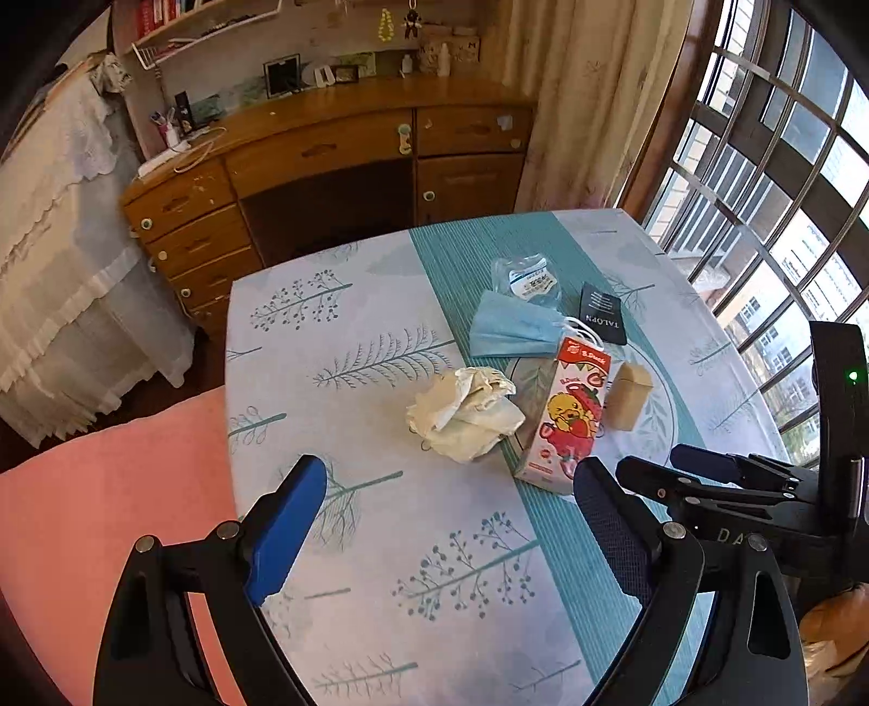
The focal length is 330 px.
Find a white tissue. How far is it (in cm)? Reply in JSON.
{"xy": [472, 410], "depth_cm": 25.0}
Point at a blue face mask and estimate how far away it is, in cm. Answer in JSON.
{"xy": [508, 327], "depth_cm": 32.0}
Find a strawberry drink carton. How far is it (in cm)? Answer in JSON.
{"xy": [565, 432], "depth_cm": 26.1}
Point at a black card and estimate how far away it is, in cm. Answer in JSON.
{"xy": [598, 310], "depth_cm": 36.9}
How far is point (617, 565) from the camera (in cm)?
7.2
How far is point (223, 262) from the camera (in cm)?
81.4
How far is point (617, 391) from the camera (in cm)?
28.3
